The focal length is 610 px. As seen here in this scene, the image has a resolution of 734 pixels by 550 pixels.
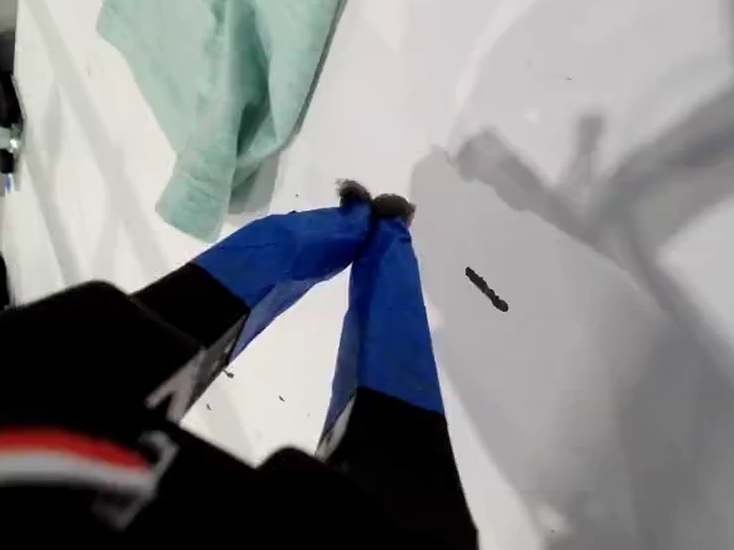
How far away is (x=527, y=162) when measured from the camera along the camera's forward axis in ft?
0.585

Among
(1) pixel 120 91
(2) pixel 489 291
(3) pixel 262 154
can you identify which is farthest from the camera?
(1) pixel 120 91

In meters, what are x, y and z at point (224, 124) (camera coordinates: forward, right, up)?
(0.272, -0.064, 0.067)

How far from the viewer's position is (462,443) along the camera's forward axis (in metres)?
0.212

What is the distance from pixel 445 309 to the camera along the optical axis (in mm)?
210

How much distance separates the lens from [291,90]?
10.03 inches

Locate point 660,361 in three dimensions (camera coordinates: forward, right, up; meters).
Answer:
(0.156, 0.074, -0.022)

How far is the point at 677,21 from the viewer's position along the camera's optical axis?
14.3 cm

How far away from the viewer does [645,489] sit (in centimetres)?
16.4

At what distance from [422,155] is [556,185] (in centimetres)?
5.2

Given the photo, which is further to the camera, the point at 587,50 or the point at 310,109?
the point at 310,109

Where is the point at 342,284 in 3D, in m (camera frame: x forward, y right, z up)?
(0.251, -0.010, -0.004)

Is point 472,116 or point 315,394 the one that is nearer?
point 472,116

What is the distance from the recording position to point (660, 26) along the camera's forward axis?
146 mm

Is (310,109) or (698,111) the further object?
(310,109)

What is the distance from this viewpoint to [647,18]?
0.148m

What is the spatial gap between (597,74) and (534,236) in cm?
4.6

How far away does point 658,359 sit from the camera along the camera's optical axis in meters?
0.157

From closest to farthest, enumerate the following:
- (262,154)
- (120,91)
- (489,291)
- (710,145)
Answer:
(710,145) < (489,291) < (262,154) < (120,91)

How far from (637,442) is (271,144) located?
18.7 centimetres

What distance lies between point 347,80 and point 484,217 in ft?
0.274

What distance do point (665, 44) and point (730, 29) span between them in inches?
0.55

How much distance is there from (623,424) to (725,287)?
0.046 m
